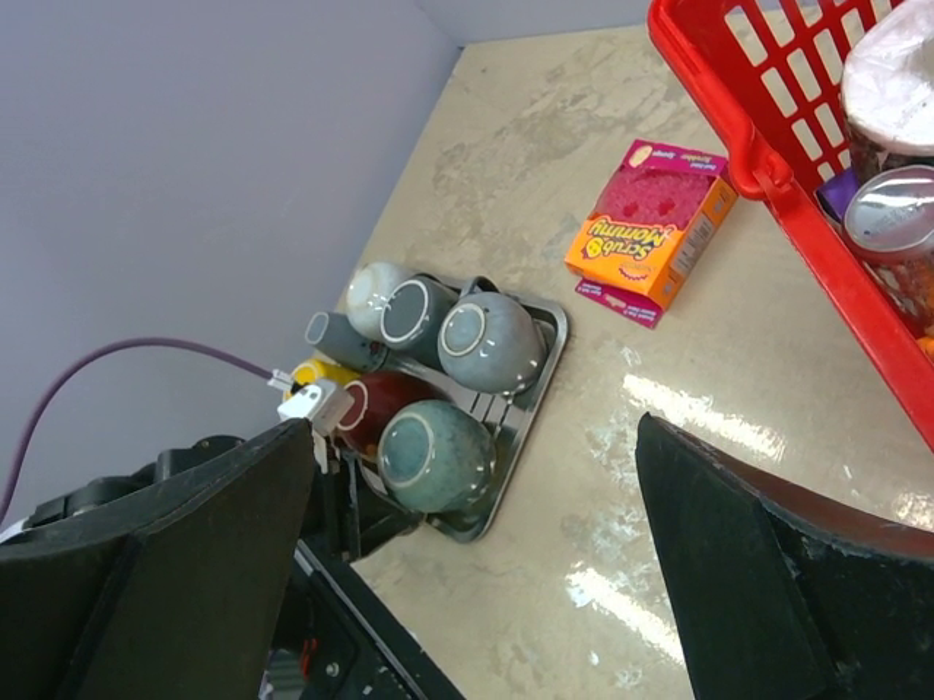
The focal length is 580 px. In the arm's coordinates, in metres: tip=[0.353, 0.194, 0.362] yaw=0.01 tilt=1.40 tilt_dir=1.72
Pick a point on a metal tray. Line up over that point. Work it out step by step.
Metal tray: at (507, 416)
Going straight down, the gripper lands at: (798, 565)
Offset right in the picture: about -0.235 m
Offset up in the picture: about 0.163 m
Picture right, in the arm's axes = (cos(yaw), sin(yaw)) = (cos(0.01), sin(0.01)) = (1.000, 0.010)
Picture up, in the arm's axes = (-sin(yaw), cos(yaw)) = (-0.010, 1.000)
Move = offset right * picture right + offset up * picture up = -0.235 * (1.000, 0.010) + 0.163 * (-0.010, 1.000) = (-0.237, 0.161) m
Goal = tip + move = (0.353, 0.194) + (-0.237, 0.161) = (0.116, 0.355) m
Length of the move = sqrt((-0.237)^2 + 0.161^2) = 0.287 m
Lined up to begin with (within 0.02 m)? 0.287 >= 0.02, so no
